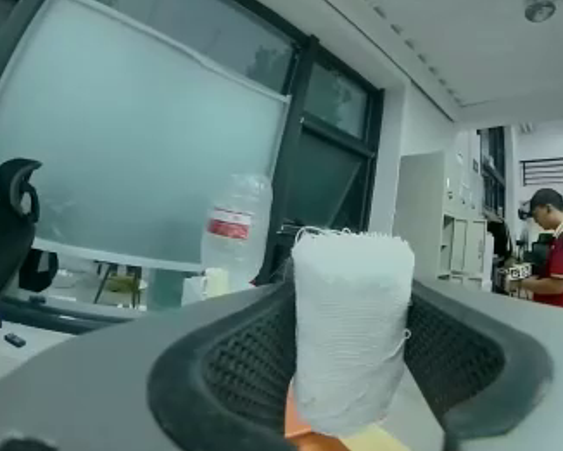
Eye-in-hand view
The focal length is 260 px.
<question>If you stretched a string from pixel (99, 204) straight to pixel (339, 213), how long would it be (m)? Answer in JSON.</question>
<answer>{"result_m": 1.75}</answer>
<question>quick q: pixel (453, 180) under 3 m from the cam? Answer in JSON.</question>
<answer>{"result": true}</answer>
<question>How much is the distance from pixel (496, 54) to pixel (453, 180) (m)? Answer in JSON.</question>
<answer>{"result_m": 1.30}</answer>
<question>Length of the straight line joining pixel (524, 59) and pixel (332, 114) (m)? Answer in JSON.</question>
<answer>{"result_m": 1.89}</answer>
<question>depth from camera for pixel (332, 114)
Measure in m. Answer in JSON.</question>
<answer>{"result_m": 1.98}</answer>
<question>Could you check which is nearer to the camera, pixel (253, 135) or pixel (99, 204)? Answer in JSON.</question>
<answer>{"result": "pixel (99, 204)"}</answer>
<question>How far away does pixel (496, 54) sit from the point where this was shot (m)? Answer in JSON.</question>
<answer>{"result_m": 1.46}</answer>
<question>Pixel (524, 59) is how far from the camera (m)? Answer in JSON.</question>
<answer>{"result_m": 1.36}</answer>
